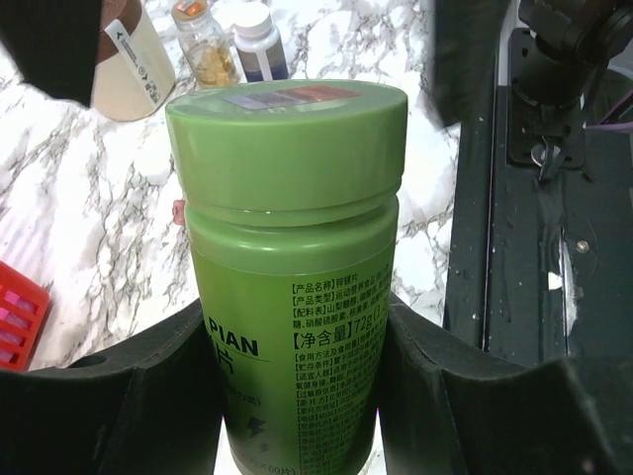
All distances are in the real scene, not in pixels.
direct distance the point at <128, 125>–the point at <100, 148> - 4cm
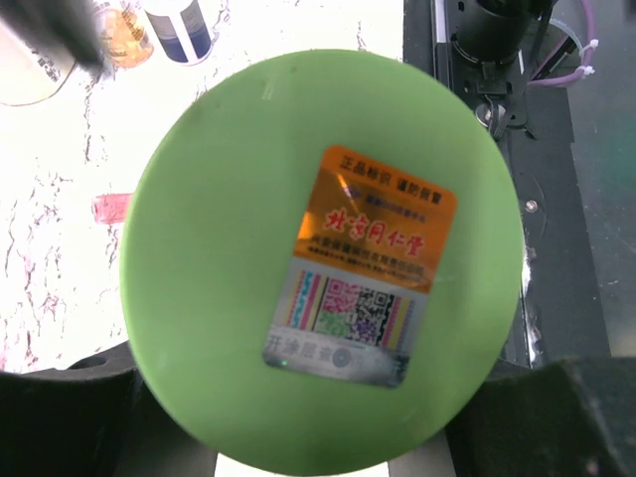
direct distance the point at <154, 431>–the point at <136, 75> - 43cm
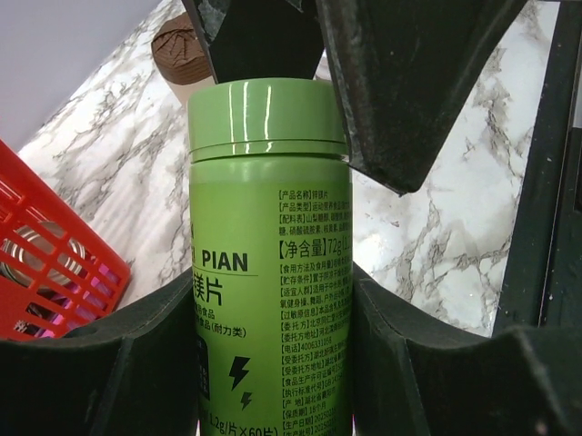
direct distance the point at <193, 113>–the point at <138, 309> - 5cm
